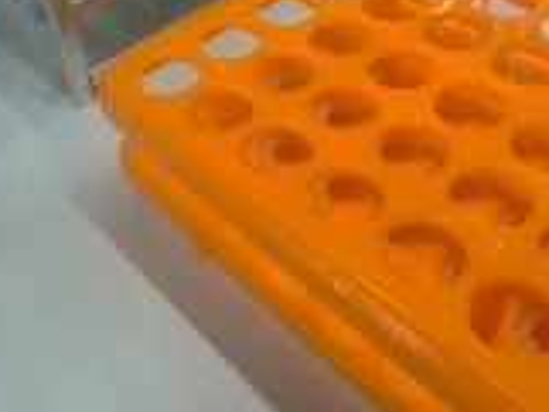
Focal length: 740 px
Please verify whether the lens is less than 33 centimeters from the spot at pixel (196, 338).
yes

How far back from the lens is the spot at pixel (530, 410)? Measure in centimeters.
13.5 centimeters

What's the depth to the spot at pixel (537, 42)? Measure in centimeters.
20.6 centimeters

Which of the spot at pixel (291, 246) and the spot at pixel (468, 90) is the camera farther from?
the spot at pixel (468, 90)

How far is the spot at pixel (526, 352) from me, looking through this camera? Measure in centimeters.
15.0 centimeters

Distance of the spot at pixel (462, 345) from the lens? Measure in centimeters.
14.3 centimeters

